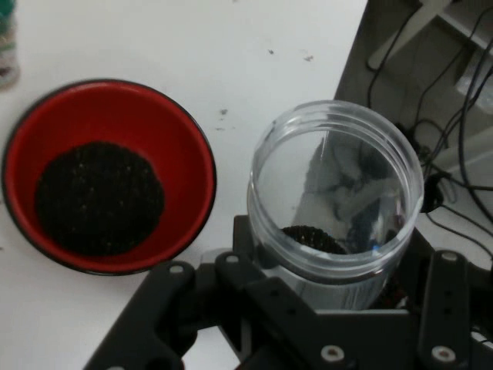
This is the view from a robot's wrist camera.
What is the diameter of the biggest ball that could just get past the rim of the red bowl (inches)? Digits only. 5.6
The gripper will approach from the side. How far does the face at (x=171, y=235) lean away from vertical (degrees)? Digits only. 19
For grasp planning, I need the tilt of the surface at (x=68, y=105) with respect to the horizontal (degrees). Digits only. 70
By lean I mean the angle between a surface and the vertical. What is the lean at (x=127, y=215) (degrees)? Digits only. 66
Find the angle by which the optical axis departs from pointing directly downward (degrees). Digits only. 28
